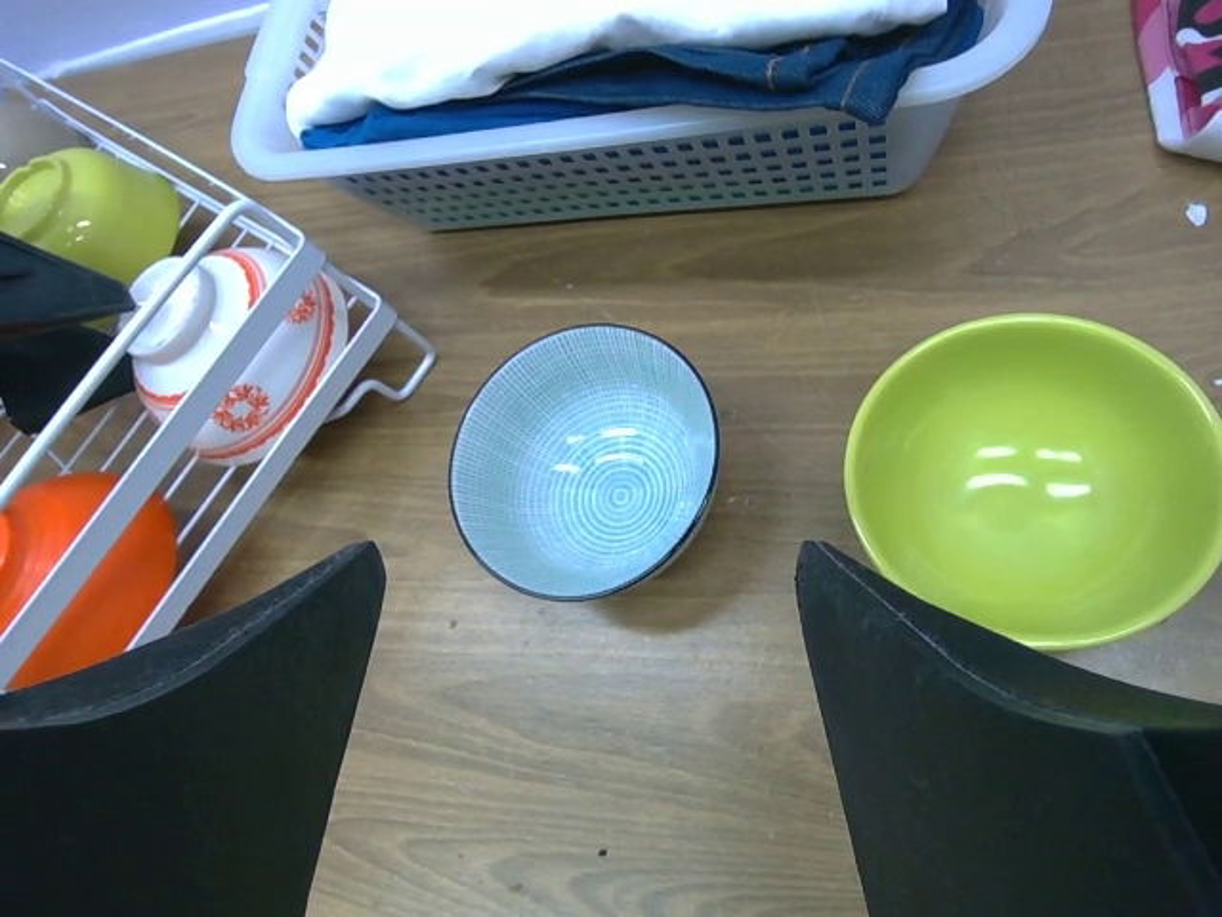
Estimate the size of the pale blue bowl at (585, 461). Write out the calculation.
True span ≈ 11.1 cm
Edge pixels: (584, 327), (584, 598)
Span in the image = 598 - 327 = 271 px
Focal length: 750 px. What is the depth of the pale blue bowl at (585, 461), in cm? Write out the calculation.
Depth = focal length × true span / span in the image = 750 × 11.1 / 271 = 30.7 cm
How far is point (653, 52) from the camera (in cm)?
26.0
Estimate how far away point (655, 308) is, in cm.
37.1
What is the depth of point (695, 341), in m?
0.357
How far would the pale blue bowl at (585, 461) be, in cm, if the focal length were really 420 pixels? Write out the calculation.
Depth = focal length × true span / span in the image = 420 × 11.1 / 271 = 17.2 cm
